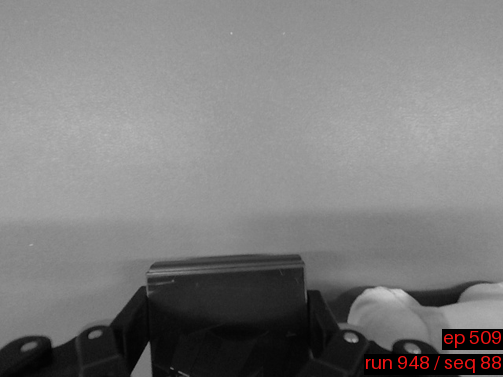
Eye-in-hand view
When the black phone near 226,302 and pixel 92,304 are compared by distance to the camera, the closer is the black phone near 226,302.
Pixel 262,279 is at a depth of 14 cm.
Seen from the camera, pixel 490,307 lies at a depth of 15 cm.
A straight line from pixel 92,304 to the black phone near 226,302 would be 9 cm long.
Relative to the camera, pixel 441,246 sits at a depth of 18 cm.
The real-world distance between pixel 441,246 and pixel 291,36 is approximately 15 cm.
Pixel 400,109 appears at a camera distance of 17 cm.
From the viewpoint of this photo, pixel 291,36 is 17 cm away.
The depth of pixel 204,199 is 17 cm.
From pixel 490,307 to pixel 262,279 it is 11 cm.
